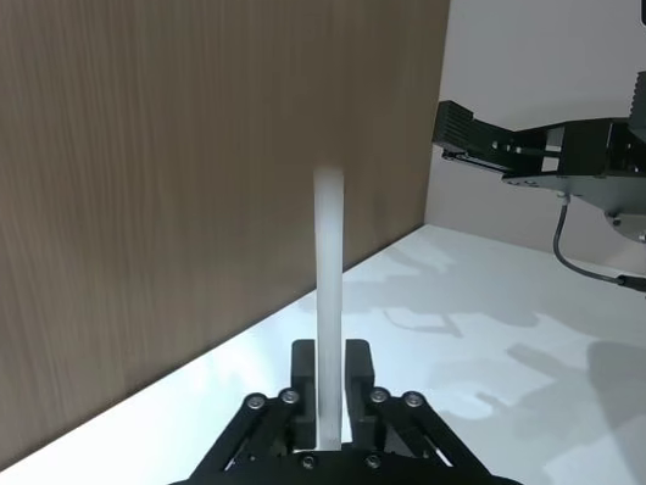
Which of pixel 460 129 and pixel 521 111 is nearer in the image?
pixel 460 129

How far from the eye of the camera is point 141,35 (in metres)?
0.340

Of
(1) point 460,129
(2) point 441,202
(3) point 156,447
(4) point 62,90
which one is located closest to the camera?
(1) point 460,129

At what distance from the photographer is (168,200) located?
0.396 meters

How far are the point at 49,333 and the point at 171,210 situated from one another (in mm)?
132

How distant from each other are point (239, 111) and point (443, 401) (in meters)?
0.317

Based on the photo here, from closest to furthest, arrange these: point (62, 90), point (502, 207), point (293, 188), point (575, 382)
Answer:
point (62, 90) < point (575, 382) < point (293, 188) < point (502, 207)

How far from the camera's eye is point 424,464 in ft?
0.443

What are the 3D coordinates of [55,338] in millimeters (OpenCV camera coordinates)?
(-195, 70, 342)

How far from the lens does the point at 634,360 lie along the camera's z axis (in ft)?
1.615

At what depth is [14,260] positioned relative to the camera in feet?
1.000

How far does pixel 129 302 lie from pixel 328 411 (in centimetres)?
27.8

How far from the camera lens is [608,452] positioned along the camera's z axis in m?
0.371

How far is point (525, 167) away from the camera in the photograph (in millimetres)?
240

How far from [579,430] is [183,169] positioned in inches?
15.47

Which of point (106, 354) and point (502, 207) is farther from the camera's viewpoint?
point (502, 207)

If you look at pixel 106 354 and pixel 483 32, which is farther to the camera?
pixel 483 32

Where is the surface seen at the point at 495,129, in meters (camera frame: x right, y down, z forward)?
(0.081, -0.053, 0.229)

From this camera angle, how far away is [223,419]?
15.40 inches

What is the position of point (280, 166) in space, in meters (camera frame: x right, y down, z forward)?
(-0.044, -0.079, 0.504)

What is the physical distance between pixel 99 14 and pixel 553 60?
0.605m

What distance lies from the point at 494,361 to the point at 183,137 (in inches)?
14.29

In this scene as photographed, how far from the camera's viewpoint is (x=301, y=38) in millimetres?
480
